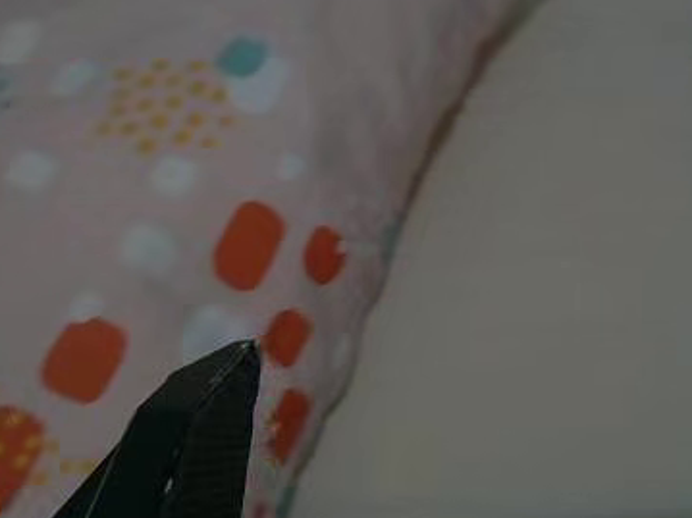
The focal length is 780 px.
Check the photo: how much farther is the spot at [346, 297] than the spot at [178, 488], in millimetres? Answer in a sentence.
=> Depth-wise, the spot at [346, 297] exceeds the spot at [178, 488] by 284 mm.
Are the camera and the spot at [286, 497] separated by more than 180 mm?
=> Yep
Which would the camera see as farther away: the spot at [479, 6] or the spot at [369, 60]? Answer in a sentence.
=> Between the spot at [369, 60] and the spot at [479, 6], the one that lies farther from the camera is the spot at [479, 6].
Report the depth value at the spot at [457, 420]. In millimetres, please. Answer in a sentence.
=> The range from the camera to the spot at [457, 420] is 395 mm.
